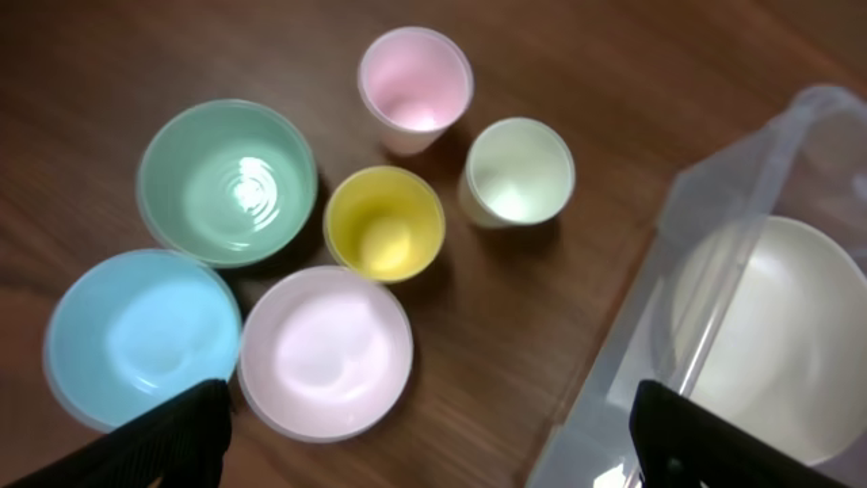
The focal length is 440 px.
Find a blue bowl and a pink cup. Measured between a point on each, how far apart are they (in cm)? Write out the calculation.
Blue bowl: pixel (142, 338), depth ≈ 33.3 cm
Pink cup: pixel (413, 69), depth ≈ 35.1 cm
Gap in the image plane ≈ 29.6 cm
Depth gap = 35.1 - 33.3 = 1.8 cm
Distance = √(gap in the image plane² + depth gap²) = √(29.6² + 1.8²) = 29.7 cm
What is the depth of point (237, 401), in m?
0.34
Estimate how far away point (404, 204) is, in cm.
34.3
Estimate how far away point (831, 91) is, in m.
0.30
